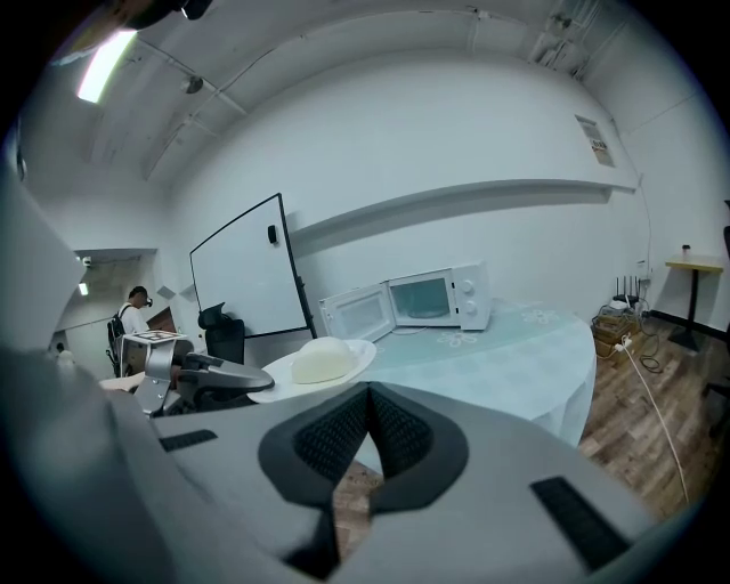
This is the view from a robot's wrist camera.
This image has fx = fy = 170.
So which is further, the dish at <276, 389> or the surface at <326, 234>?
the surface at <326, 234>
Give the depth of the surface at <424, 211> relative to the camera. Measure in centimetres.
108.3 centimetres
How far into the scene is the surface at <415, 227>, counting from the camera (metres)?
1.110 metres
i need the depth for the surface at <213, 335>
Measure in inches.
44.2 inches
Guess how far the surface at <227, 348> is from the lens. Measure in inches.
42.4 inches
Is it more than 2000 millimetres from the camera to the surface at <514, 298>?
no
